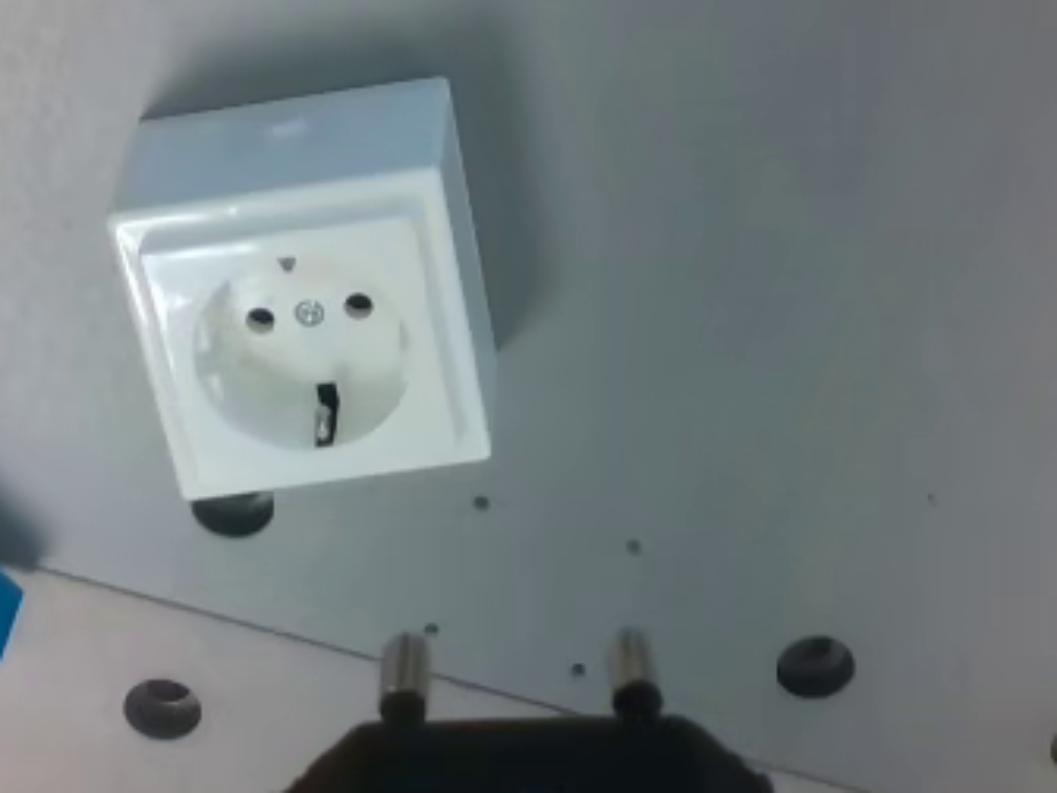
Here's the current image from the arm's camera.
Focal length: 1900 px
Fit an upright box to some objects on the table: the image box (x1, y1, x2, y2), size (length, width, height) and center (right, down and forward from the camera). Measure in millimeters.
white power socket: [110, 79, 494, 500], [63, 62, 51], [-40, -23, 367] mm

